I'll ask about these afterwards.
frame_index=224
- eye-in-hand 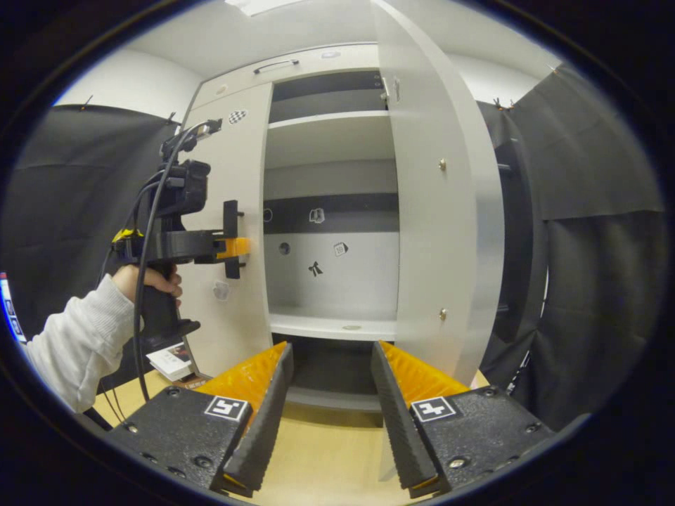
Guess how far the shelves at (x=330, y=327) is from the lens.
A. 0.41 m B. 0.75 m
A
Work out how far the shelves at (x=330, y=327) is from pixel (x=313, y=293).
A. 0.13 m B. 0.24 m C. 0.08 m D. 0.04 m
B
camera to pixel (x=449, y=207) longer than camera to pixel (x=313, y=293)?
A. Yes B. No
B
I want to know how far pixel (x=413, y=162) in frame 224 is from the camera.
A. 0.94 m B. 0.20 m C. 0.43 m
B
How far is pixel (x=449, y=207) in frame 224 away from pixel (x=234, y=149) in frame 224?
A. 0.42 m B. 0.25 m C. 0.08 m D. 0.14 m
A
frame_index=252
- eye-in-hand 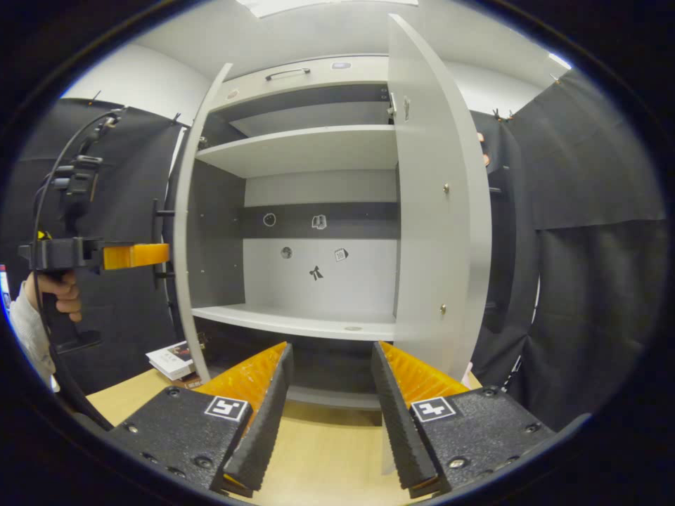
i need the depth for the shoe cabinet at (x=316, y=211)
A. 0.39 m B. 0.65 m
B
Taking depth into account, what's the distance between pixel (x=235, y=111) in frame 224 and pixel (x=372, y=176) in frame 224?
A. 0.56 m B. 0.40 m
B
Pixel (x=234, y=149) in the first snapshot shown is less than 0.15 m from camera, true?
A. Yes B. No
B
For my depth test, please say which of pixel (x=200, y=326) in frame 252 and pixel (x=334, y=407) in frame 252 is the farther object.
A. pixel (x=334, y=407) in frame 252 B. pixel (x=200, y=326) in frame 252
B
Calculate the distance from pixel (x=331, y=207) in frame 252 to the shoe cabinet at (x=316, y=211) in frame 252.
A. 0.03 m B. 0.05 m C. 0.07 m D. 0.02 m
B
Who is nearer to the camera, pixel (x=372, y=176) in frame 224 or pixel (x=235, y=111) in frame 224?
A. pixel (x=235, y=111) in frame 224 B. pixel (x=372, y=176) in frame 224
A
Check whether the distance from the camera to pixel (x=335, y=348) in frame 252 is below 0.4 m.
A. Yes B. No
B
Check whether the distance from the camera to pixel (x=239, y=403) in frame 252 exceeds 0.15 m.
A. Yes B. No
B
